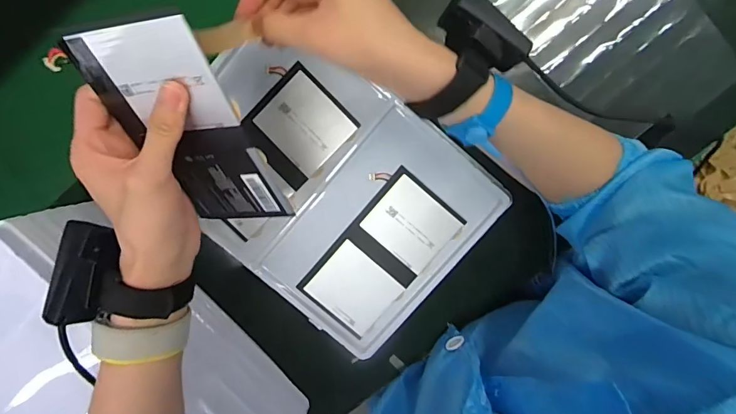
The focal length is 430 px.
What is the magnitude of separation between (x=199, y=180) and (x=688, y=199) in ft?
1.210

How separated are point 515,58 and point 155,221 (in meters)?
0.280

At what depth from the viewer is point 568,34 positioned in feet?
1.401

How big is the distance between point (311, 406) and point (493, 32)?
0.422 metres

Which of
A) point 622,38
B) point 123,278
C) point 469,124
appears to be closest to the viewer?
point 123,278

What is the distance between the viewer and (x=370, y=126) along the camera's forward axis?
17.36 inches

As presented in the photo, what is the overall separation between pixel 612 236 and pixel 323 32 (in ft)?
0.870

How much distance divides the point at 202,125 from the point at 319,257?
22.0 centimetres

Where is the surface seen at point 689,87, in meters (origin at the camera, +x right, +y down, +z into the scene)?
(0.322, -0.120, 0.430)

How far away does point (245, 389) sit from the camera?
41.2 cm

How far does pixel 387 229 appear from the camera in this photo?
45.6cm

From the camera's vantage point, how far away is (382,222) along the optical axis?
455mm

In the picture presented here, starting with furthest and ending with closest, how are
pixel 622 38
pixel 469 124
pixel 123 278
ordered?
pixel 622 38 → pixel 469 124 → pixel 123 278

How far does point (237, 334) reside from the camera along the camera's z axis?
18.44 inches

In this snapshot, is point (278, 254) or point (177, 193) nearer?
point (177, 193)

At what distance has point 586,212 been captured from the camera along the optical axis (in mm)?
369

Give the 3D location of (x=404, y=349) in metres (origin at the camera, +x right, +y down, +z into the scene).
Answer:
(0.042, 0.162, 0.488)

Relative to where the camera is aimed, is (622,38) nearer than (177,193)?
No

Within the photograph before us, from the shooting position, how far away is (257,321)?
1.602 ft

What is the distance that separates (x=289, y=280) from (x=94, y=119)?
24.6cm

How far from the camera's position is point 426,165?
44.6 cm

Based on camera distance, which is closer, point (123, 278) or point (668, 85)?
point (123, 278)

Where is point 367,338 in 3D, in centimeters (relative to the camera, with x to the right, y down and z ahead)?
(-0.1, 14.5, 47.3)
